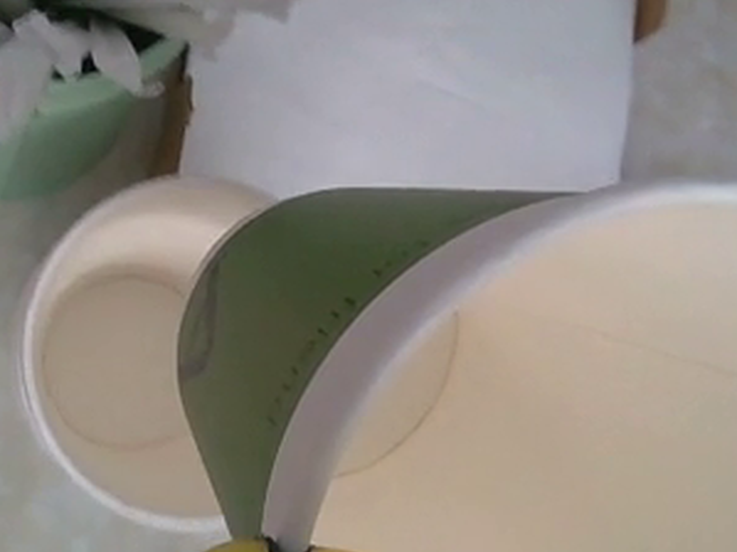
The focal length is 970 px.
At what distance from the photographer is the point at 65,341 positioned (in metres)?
0.330

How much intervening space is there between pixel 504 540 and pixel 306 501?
0.087 metres

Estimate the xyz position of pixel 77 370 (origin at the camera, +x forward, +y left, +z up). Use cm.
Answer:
(33.2, 10.2, -3.3)

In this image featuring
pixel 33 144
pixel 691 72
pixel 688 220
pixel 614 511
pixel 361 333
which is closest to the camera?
pixel 361 333

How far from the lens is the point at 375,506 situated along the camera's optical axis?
0.182 metres

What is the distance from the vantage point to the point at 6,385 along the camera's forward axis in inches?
14.48

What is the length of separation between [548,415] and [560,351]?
0.012m

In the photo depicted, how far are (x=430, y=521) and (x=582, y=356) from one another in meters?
0.041

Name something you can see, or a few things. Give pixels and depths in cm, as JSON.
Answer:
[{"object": "lidless cup", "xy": [696, 462], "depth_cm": 15.1}]

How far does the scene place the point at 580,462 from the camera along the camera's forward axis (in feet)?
0.544

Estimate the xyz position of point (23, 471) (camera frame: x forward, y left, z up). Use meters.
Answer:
(0.367, 0.134, -0.076)

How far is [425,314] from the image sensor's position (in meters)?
0.094

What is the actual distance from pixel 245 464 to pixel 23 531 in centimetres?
29.1

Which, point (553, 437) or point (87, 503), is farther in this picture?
point (87, 503)

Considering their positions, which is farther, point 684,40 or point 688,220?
point 684,40

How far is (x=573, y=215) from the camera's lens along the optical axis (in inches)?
3.76

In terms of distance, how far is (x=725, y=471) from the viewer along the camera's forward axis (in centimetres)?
14.7

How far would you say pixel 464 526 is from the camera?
0.174m
